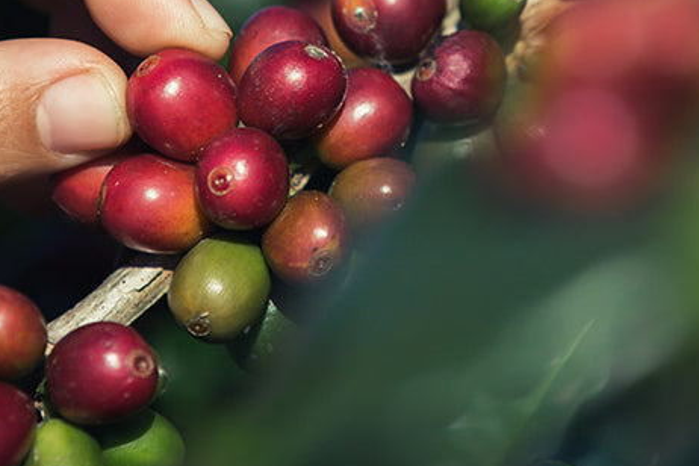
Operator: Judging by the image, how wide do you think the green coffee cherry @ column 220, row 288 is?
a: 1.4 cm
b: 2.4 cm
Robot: a
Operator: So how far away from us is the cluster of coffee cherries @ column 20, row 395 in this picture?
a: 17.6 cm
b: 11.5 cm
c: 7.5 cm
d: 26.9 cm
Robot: a
